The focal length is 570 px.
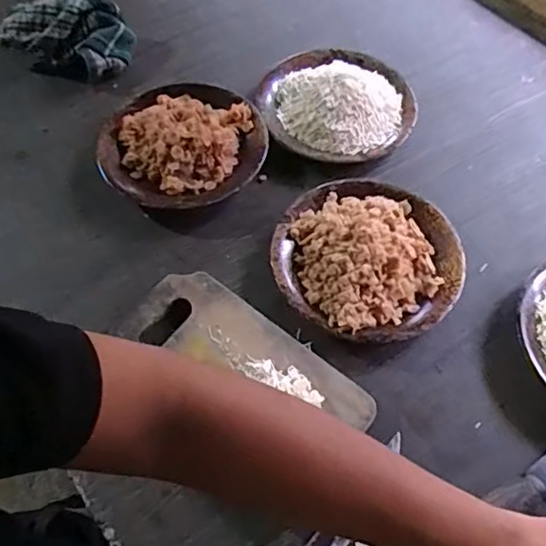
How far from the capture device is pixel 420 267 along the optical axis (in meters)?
0.567

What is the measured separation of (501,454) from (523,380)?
70mm

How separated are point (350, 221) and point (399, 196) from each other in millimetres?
77

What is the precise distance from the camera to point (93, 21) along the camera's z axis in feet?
2.353

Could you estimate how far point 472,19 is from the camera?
2.619ft

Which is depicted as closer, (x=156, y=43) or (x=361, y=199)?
(x=361, y=199)

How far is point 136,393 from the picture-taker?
0.309m

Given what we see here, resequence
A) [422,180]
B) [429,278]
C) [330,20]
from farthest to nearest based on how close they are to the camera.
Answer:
[330,20] → [422,180] → [429,278]

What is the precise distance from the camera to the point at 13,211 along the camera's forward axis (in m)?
0.638

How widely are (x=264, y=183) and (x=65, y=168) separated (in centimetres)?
23.0

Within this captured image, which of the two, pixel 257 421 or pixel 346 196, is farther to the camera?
pixel 346 196

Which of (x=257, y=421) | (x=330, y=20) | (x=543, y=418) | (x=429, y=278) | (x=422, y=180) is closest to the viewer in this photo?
(x=257, y=421)

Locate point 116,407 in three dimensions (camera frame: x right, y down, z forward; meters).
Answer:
(-0.084, 0.072, 0.306)

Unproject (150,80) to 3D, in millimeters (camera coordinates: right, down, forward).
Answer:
(-156, -246, 724)

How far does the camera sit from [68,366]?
11.52 inches

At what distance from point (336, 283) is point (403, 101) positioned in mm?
271

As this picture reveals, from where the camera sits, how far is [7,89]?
76.5 cm

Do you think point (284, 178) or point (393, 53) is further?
point (393, 53)

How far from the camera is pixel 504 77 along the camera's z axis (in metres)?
0.732

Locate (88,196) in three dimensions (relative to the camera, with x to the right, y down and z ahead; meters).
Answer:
(-0.206, -0.085, 0.635)

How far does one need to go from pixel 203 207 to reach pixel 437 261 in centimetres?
25.0

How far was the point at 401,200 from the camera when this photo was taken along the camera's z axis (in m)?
0.606

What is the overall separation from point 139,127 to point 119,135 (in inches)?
0.99
